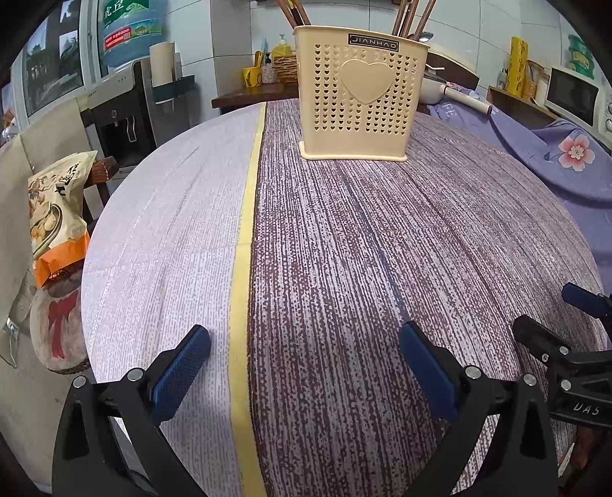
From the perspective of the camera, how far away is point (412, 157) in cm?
26.8

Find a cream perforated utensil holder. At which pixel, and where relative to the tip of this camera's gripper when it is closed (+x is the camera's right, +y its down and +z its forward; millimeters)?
(363, 95), offset (60, -200, 62)

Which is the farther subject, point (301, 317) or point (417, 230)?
point (417, 230)

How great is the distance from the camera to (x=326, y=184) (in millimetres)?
212

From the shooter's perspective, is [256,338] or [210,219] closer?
[256,338]

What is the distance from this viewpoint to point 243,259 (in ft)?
0.49

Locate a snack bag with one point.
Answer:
(57, 210)

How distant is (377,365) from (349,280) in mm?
54

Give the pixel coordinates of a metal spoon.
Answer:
[422,37]

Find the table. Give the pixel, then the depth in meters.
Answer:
(344, 237), 0.164 meters

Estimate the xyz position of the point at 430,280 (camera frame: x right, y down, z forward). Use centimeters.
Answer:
(8.1, 1.5, 13.7)

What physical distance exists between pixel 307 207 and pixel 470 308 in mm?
143

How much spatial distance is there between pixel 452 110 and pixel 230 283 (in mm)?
875

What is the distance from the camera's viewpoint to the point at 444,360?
0.07m

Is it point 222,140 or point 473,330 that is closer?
point 473,330

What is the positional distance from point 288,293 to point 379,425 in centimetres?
8.6

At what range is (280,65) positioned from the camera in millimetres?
641

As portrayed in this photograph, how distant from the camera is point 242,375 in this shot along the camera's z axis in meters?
0.10

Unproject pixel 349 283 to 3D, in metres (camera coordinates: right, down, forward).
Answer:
(0.026, 0.015, 0.137)

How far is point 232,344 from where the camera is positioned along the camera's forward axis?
4.33 inches

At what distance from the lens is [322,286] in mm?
136
